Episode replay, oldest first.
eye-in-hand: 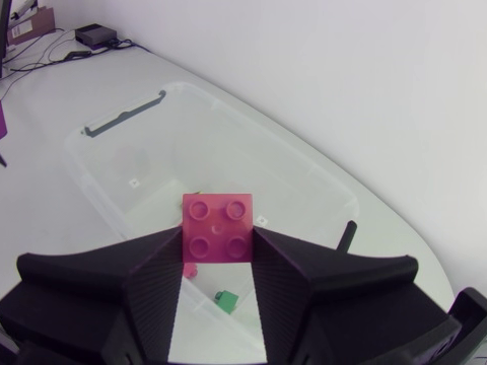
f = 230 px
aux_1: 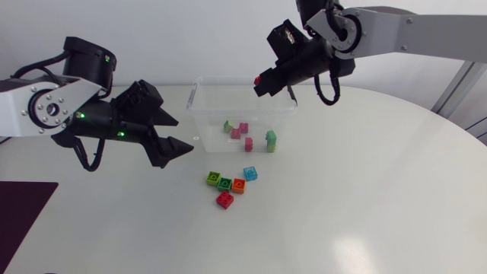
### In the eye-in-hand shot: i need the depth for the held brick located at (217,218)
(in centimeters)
9.7

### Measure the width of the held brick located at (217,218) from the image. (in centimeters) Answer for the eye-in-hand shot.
2.9

